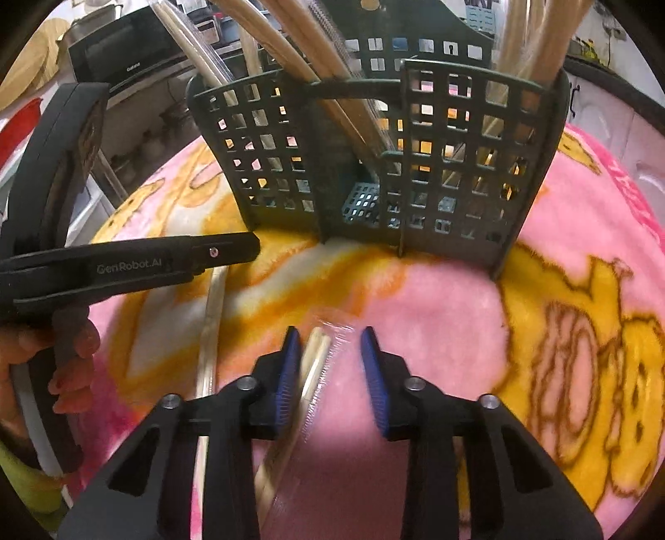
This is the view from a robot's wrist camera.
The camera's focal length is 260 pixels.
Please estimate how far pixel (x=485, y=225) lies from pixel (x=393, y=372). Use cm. roughly 8 cm
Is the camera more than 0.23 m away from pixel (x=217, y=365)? no
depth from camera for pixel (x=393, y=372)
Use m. roughly 0.08 m
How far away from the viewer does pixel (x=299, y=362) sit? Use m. roughly 0.11 m
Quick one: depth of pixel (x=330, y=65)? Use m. roughly 0.07 m
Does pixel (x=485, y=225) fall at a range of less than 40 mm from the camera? no
